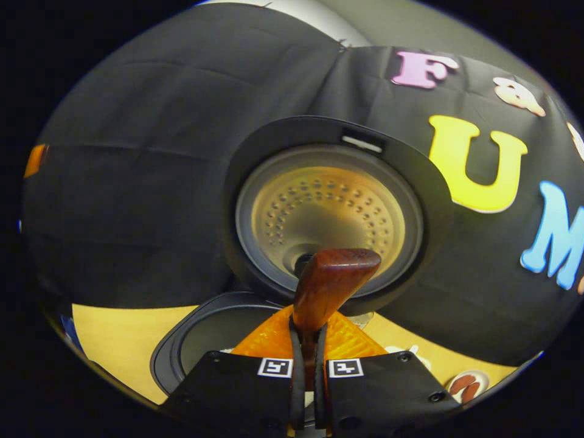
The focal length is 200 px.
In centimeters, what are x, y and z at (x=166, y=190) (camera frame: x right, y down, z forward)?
(-45.1, -11.6, 58.6)

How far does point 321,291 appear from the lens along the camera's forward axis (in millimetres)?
81

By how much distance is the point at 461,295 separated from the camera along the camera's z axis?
364mm

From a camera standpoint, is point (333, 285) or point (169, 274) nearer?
point (333, 285)

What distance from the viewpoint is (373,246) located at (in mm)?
178

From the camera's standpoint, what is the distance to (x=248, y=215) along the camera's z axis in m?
0.20

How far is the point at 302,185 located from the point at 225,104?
670mm

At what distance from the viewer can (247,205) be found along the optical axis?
19.5 cm

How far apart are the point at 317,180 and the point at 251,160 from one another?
6.1cm

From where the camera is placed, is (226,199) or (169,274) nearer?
(226,199)

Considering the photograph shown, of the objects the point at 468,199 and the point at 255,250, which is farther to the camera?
the point at 468,199

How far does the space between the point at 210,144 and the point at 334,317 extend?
0.71m

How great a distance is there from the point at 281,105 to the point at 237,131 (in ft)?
0.77

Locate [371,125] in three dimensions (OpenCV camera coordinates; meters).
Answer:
(0.279, -0.388, 0.584)

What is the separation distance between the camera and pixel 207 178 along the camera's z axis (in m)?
0.65

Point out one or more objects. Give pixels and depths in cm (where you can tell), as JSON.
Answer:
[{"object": "wooden spoon", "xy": [327, 286], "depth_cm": 7.9}, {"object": "open rice cooker", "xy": [204, 331]}]

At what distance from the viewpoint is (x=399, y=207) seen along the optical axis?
0.15 m

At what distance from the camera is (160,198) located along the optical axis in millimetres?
581
